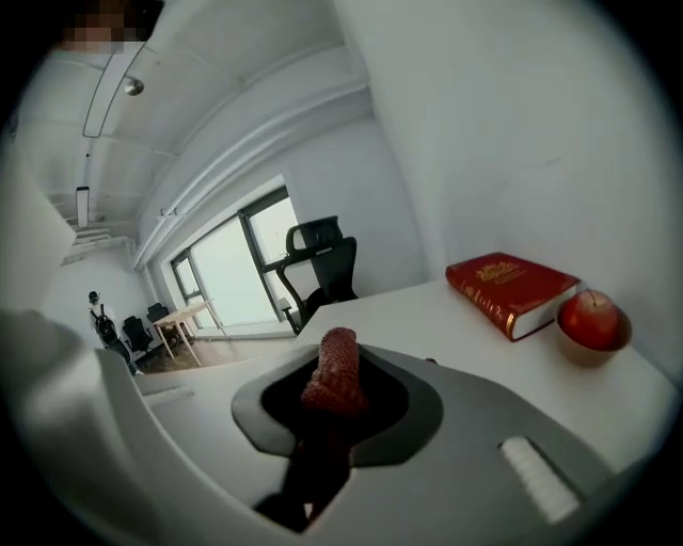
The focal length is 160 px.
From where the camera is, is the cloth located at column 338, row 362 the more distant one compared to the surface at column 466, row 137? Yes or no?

No

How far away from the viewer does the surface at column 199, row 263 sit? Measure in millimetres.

Roughly 2550 mm

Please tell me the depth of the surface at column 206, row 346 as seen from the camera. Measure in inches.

Roughly 88.0 in

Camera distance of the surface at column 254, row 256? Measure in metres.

Roughly 2.133 m

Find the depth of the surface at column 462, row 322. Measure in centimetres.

Roughly 25.1 cm

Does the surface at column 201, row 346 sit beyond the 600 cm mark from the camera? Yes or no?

No

